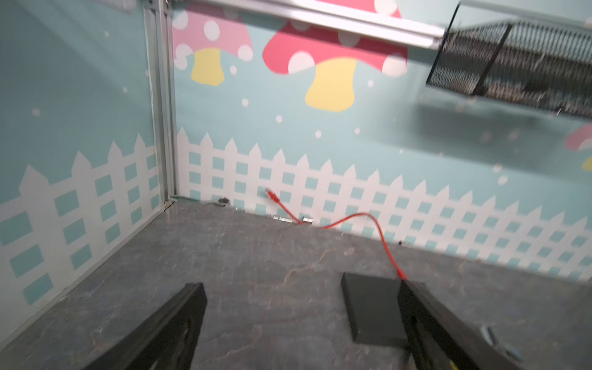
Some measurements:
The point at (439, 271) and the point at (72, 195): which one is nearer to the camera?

The point at (72, 195).

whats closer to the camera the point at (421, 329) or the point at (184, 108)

The point at (421, 329).

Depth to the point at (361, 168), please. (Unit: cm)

50.6 cm.

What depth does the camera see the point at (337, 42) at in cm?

41.7 cm.

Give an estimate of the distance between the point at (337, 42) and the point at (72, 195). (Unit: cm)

52.0 cm.

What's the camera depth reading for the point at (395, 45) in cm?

41.5 cm.

